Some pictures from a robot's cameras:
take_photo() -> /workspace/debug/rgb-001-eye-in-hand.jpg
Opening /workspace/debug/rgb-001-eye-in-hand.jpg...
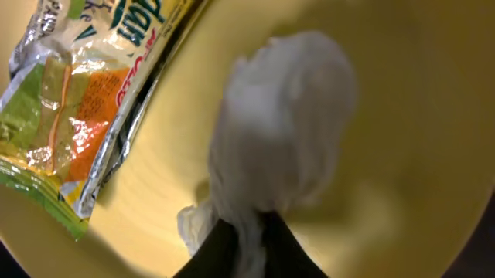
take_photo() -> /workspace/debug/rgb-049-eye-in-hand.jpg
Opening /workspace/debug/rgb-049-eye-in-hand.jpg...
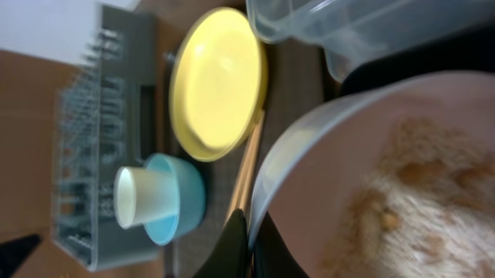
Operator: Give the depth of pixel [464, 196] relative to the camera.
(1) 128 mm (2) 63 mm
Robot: 1
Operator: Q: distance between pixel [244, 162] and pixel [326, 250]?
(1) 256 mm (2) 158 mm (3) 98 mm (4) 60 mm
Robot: 2
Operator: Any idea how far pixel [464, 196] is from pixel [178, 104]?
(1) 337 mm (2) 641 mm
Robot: 1
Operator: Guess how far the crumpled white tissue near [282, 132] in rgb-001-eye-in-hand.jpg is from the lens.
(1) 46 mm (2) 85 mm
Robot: 2
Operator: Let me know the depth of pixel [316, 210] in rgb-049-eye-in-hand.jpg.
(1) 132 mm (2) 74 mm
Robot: 1
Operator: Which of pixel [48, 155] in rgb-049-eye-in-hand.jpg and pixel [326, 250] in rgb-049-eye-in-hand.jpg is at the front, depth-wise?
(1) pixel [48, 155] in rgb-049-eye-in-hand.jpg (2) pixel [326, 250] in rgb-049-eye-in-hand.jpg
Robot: 2
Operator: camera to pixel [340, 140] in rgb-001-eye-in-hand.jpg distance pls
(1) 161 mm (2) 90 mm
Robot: 2
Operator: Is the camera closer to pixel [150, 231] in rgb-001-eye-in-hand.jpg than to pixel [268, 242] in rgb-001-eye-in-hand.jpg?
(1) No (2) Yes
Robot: 1
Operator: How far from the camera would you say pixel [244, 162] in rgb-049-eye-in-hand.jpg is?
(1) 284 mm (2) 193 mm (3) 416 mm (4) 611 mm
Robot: 1
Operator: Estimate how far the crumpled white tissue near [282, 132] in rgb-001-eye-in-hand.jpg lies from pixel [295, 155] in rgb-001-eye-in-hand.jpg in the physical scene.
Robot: 10 mm
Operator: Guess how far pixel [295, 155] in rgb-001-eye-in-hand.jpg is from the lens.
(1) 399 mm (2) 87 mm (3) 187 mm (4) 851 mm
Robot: 2
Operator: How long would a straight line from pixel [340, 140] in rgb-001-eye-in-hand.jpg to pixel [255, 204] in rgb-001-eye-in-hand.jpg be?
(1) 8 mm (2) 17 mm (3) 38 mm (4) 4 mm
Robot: 3
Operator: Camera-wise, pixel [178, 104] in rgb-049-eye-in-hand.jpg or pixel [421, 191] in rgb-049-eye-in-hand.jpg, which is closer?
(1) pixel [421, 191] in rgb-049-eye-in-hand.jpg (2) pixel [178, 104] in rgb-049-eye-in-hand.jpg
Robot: 1
